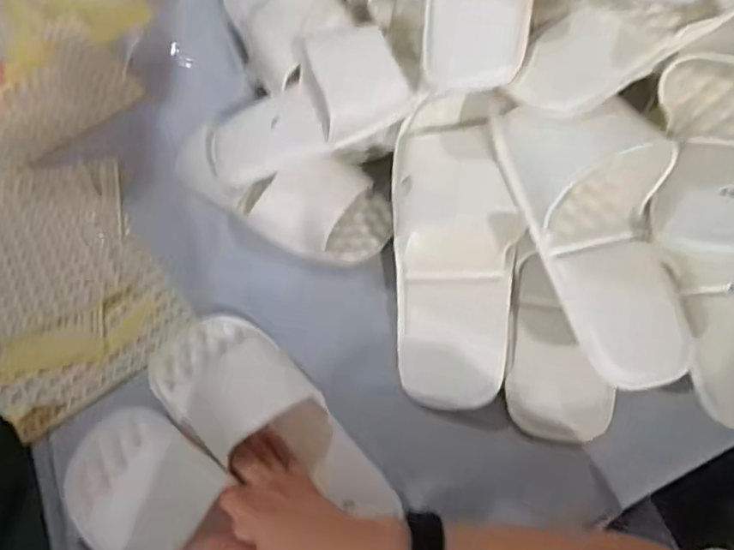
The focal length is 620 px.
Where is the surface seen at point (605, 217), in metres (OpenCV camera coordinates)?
(0.186, -0.045, 0.482)

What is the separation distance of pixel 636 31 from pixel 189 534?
49.8 cm

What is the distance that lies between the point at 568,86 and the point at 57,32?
0.57m

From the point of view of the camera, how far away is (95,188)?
24.25 inches

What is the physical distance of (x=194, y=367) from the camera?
50.2 cm

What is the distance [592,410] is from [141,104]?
1.784ft

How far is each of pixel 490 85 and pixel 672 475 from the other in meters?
0.34

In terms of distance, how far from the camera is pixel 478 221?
522 mm

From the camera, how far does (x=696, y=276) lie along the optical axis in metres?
0.50

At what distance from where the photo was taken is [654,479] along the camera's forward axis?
499 millimetres

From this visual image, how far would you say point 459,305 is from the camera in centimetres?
52.8

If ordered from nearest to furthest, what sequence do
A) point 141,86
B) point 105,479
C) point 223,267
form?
point 105,479 < point 223,267 < point 141,86

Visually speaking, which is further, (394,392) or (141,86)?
(141,86)

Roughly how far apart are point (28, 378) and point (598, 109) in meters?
0.51

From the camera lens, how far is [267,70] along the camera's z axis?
613 mm

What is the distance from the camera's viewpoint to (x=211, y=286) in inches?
22.59

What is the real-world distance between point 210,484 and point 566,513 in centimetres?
27.1

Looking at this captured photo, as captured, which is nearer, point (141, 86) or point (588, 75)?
point (588, 75)

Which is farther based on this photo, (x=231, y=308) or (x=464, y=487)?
(x=231, y=308)

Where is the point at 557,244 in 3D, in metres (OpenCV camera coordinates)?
(0.143, -0.023, 0.465)

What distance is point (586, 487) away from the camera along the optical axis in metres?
0.49

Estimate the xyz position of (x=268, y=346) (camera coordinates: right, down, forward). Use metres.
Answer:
(-0.080, 0.058, 0.506)

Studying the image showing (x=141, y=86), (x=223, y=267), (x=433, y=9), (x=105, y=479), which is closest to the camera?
(x=105, y=479)
